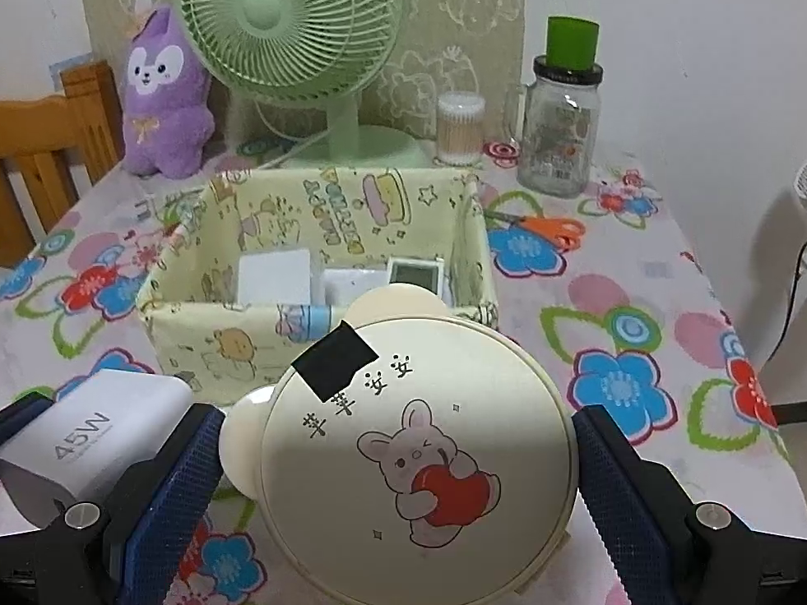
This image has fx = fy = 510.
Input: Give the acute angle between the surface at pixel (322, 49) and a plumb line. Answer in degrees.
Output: Approximately 16 deg.
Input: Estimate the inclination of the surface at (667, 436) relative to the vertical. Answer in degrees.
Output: Approximately 90 deg.
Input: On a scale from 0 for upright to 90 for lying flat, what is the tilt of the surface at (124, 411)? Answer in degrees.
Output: Approximately 71 deg.
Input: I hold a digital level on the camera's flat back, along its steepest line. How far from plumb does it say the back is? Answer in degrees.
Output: Approximately 42 deg.
